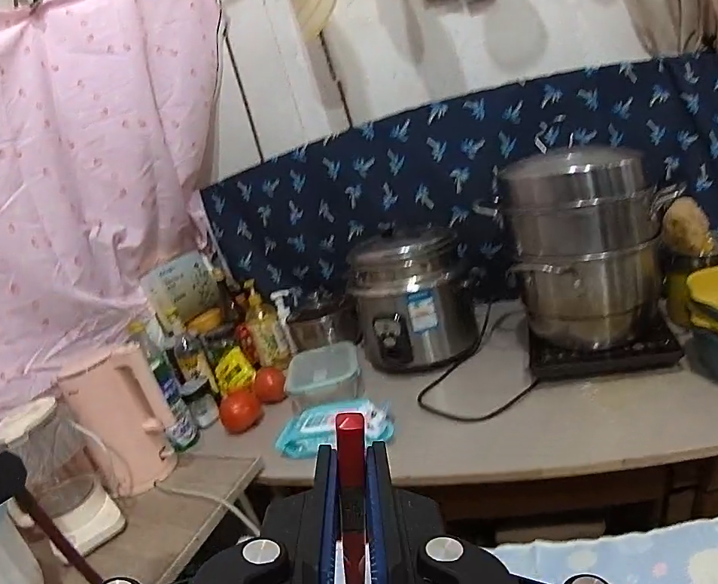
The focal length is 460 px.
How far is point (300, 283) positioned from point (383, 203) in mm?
345

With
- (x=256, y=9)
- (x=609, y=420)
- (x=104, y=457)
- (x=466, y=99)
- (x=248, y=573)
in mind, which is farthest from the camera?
(x=256, y=9)

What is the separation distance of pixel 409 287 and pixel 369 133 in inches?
16.78

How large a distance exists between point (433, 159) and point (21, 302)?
928 millimetres

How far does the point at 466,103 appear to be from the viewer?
979 mm

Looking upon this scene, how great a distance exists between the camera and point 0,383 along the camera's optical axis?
645 millimetres

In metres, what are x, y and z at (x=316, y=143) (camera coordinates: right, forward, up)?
(-0.104, 1.121, 0.371)

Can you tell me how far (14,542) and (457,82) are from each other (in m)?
1.267

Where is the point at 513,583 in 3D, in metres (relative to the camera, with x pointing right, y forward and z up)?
(0.025, 0.060, -0.045)

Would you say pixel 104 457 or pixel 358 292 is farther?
pixel 358 292

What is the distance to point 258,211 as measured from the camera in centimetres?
125.1

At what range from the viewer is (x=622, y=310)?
26.85 inches

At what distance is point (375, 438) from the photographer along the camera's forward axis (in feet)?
2.288

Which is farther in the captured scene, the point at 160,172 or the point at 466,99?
the point at 160,172

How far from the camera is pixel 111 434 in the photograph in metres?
0.664

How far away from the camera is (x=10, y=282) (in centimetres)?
69.5

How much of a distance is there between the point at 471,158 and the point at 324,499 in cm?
102.5

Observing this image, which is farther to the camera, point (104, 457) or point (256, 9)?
point (256, 9)

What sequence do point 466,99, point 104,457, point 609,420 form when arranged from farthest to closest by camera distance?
point 466,99 → point 104,457 → point 609,420

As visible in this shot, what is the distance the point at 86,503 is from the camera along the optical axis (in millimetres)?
589

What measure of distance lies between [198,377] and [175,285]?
0.975 feet

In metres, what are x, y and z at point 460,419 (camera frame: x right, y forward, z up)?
(0.165, 0.717, -0.202)

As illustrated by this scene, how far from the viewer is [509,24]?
984mm
